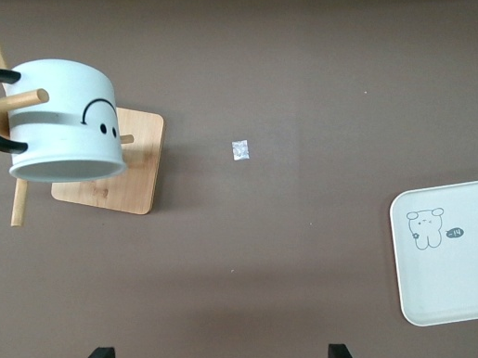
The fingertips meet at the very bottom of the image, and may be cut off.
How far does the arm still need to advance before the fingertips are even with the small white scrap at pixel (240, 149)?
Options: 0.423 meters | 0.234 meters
0.423 meters
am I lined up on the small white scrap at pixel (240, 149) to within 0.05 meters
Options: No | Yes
No
